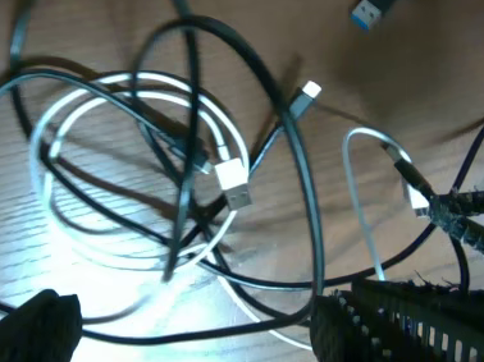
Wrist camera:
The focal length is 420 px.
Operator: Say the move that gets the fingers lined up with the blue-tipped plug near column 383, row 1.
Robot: Right: 10.8 cm; up: 5.4 cm.
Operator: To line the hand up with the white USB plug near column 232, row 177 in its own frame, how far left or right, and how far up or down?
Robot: Right: 2.0 cm; down: 3.7 cm.
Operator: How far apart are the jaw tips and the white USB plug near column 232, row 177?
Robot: About 14.8 cm.
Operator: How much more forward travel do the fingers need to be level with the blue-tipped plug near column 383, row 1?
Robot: About 18.7 cm.
